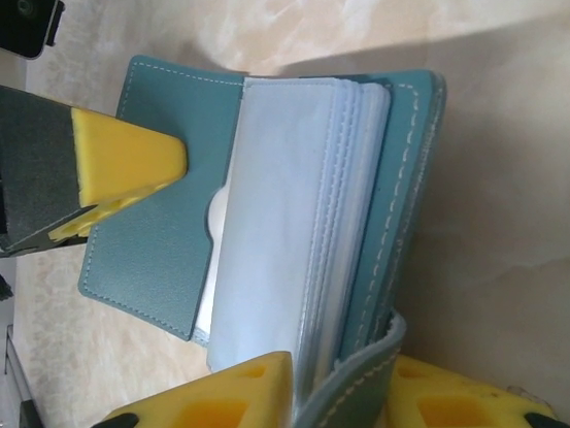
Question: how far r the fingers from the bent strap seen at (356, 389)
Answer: 1.1 in

